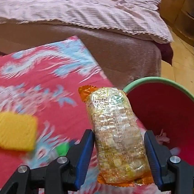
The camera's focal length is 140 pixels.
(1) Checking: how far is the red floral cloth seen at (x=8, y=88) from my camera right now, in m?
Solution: 0.240 m
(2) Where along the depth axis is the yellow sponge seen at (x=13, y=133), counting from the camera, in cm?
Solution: 17.3 cm
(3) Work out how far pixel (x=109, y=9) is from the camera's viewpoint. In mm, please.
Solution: 658 mm
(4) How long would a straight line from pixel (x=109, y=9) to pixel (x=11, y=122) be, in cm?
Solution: 72.5 cm
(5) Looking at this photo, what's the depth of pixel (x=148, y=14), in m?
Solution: 0.650 m
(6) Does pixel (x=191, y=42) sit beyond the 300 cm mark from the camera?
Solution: Nope
